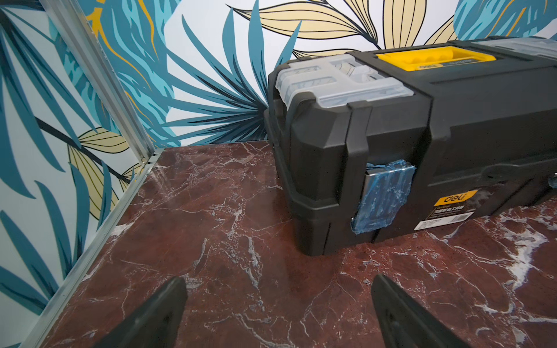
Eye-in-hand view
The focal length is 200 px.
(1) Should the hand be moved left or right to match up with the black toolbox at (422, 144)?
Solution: Pretty sure it's right.
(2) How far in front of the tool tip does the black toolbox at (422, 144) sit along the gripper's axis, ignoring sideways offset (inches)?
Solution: 3.6 inches from the fingertips.
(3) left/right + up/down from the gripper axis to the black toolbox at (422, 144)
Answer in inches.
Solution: It's 4.7 inches to the right and 1.4 inches up in the gripper's frame.
